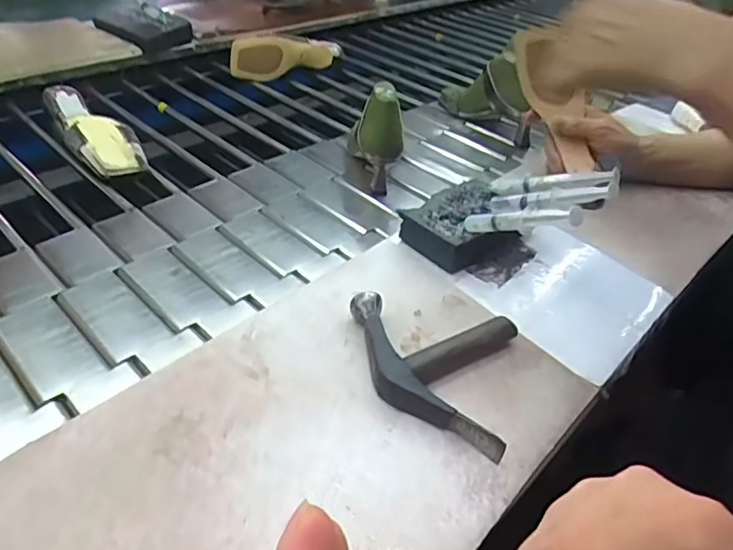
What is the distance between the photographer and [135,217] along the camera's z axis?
26.69 inches

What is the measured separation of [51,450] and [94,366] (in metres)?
0.14

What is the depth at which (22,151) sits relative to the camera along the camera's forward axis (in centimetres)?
94.6

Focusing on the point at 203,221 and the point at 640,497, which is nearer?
the point at 640,497

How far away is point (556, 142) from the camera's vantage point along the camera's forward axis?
672 millimetres

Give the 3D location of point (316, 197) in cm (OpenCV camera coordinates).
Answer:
(-6.7, -10.3, 74.1)

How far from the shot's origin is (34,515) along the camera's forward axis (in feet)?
1.08

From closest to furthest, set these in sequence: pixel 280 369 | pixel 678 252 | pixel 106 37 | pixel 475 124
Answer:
pixel 280 369 < pixel 678 252 < pixel 475 124 < pixel 106 37

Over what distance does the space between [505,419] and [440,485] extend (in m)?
0.08

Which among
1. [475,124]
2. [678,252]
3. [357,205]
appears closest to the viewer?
[678,252]

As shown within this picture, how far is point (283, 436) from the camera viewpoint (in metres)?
0.39

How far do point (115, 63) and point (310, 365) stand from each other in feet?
2.77

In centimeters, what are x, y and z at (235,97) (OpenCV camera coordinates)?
(-23.8, -32.3, 100.9)

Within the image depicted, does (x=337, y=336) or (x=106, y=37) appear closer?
(x=337, y=336)

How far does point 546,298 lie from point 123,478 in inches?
15.63

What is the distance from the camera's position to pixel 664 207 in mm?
684

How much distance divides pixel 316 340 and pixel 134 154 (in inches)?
17.82

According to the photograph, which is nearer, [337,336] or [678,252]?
[337,336]

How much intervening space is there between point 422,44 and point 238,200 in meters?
0.88

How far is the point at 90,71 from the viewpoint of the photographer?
98.4cm

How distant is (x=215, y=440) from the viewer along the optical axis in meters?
0.38

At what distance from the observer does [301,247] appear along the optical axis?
0.65 m

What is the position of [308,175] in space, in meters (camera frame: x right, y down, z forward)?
(-0.082, -0.139, 0.777)
